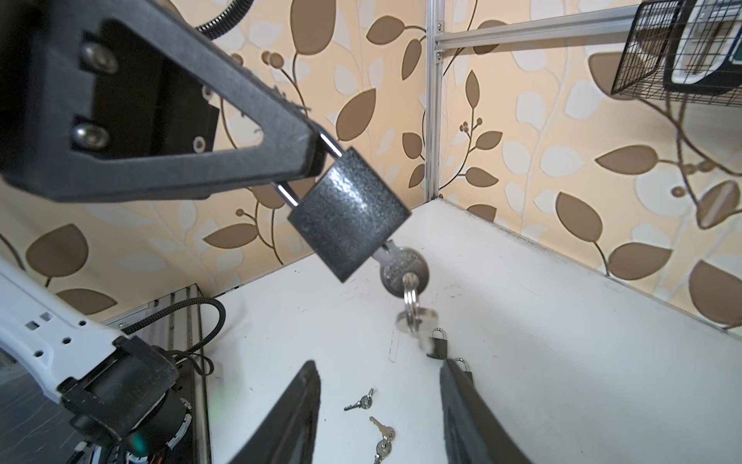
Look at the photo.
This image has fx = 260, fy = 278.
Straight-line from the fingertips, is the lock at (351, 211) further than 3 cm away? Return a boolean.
True

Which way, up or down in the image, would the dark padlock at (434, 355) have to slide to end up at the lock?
Up.

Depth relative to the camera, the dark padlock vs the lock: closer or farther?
Farther.

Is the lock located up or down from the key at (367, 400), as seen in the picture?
Up.

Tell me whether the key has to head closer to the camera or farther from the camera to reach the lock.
Closer.

